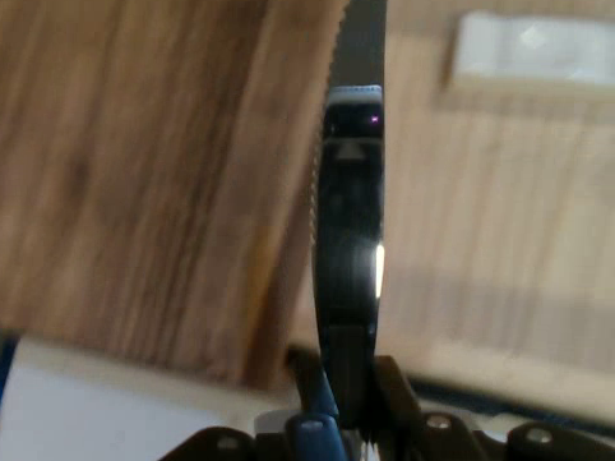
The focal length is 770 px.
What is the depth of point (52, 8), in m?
0.431
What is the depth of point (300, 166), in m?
0.378
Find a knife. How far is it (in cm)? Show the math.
Pixel: (350, 174)
Opposite edges: (313, 193), (381, 194)
Span in the image = √((381 − 313)² + (194 − 193)²) = 68 px
Actual span ≈ 1.4 cm
Depth = focal length × actual span / span in the image = 770 × 1.4 / 68 = 15.9 cm
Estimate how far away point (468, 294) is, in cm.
45.2
